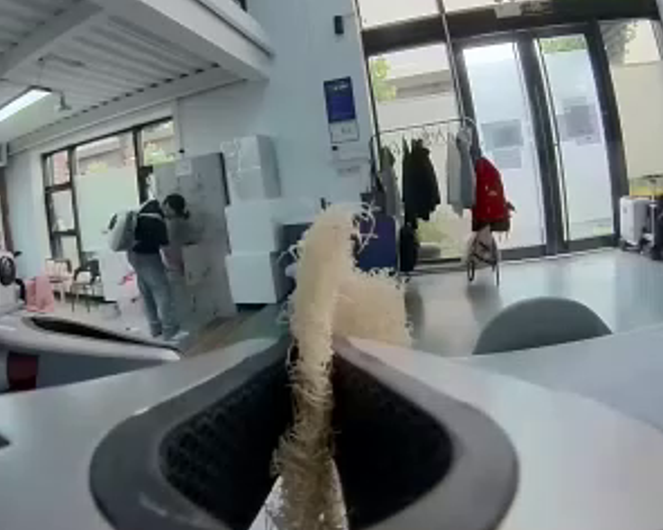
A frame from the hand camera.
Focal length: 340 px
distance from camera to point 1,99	96.5 inches
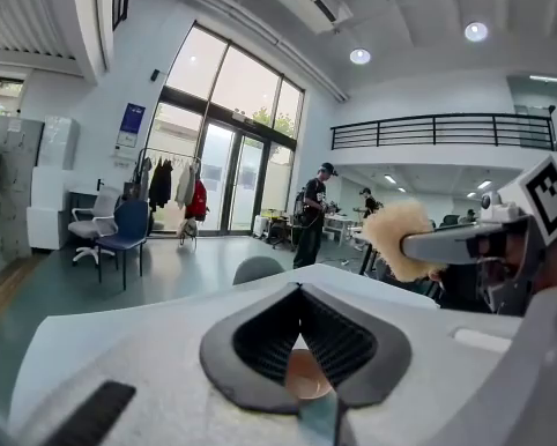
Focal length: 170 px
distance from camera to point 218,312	18.9 inches
